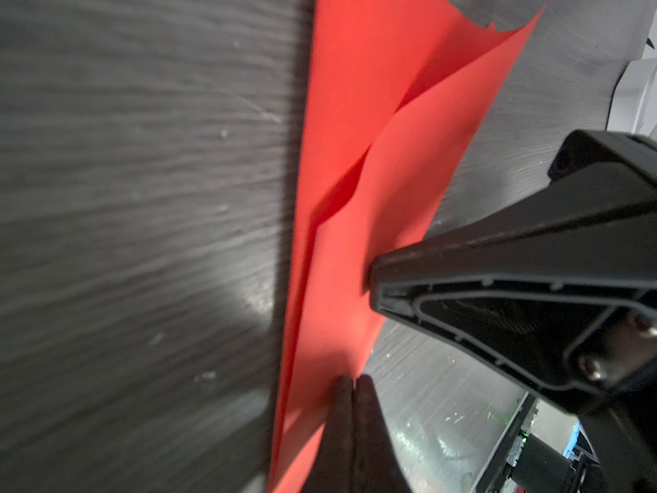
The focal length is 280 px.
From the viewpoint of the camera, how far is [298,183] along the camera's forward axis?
0.208 feet

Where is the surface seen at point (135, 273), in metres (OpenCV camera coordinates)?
(-0.034, 0.004, 0.052)

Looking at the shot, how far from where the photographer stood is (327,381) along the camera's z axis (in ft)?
0.298

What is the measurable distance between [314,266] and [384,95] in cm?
4.3

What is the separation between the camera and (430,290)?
7.8 cm

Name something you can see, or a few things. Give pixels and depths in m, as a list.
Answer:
- paper [373, 128]: 0.068 m

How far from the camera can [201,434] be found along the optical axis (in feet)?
0.229

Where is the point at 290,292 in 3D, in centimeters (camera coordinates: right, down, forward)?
(-0.9, 1.1, 7.2)

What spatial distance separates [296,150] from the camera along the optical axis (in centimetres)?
6.2

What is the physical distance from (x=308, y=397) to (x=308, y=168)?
0.065 metres

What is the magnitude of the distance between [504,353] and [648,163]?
66mm

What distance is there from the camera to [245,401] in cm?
7.5

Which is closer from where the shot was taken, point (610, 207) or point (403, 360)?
point (610, 207)

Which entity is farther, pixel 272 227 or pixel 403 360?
pixel 403 360

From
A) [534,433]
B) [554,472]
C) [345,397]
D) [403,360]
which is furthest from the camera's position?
[534,433]

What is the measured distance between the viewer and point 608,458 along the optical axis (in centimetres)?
7.4

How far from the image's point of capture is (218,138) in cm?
5.3

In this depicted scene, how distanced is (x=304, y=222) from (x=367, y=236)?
2.2 centimetres
